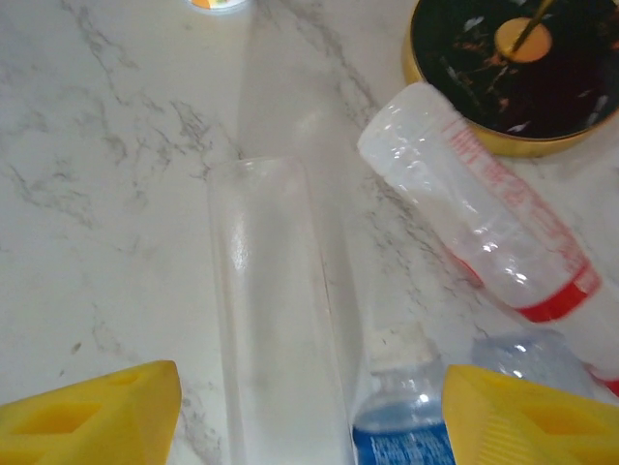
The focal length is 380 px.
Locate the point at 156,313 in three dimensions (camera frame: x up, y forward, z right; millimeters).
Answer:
(-49, 239, -96)

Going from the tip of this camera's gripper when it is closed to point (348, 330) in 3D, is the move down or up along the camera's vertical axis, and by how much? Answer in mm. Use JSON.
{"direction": "down", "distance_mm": 22}

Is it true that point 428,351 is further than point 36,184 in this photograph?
No

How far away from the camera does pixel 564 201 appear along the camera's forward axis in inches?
9.73

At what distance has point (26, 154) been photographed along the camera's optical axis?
0.272m

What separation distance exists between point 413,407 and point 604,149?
220 mm

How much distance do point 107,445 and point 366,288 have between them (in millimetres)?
188

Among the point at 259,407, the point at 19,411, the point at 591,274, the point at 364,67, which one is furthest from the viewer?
the point at 364,67

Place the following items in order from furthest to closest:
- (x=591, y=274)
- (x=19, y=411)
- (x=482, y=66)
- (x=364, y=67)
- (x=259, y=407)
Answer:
(x=364, y=67), (x=482, y=66), (x=259, y=407), (x=591, y=274), (x=19, y=411)

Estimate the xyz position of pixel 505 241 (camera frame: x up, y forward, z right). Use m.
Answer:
(-0.003, 0.193, 0.100)

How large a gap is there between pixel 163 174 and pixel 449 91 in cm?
20.0

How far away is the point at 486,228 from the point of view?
0.639 feet

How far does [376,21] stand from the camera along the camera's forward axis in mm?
289

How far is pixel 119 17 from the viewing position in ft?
0.983

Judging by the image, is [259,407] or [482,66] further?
[482,66]

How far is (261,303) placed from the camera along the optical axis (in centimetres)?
23.8

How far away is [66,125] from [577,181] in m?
0.360

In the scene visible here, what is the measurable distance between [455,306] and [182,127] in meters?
0.221

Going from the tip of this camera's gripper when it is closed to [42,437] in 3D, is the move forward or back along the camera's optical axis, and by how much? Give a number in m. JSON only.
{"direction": "back", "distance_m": 0.034}

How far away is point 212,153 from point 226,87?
5.4 cm

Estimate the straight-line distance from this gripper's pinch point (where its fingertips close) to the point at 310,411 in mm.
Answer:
144

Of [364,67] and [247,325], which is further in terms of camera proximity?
[364,67]

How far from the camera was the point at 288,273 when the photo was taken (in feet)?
0.794

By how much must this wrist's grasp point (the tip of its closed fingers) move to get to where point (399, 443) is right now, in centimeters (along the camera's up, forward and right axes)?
(-5.3, 6.9, 3.8)

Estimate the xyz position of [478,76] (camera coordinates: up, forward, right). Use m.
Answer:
(0.106, 0.250, 0.112)

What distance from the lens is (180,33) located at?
0.294 m

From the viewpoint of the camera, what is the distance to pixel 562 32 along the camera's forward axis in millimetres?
256
